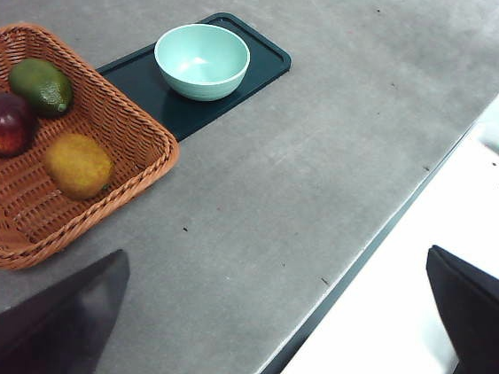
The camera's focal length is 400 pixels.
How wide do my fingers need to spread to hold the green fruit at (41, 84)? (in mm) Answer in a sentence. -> That'd be about 49 mm.
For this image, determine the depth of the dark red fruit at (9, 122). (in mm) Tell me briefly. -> 412 mm.
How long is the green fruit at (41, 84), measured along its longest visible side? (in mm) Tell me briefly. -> About 76 mm.
